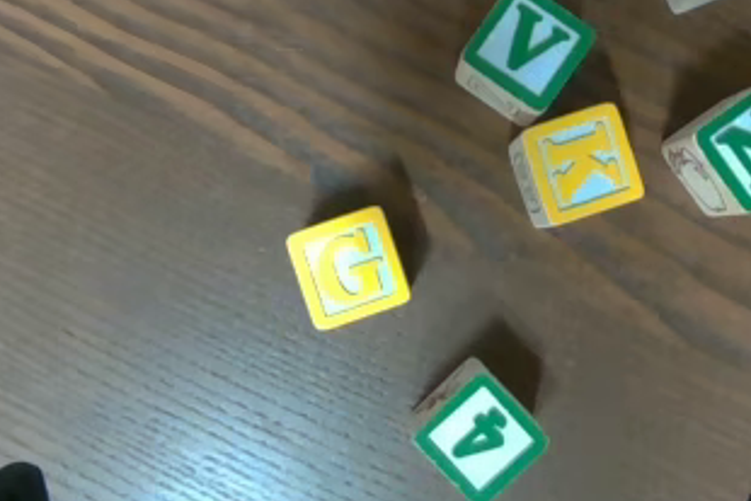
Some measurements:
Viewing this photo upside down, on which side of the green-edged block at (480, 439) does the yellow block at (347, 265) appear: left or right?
right

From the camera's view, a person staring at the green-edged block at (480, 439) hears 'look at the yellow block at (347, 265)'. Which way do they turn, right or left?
left

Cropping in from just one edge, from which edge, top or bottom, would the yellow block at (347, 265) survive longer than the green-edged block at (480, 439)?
bottom

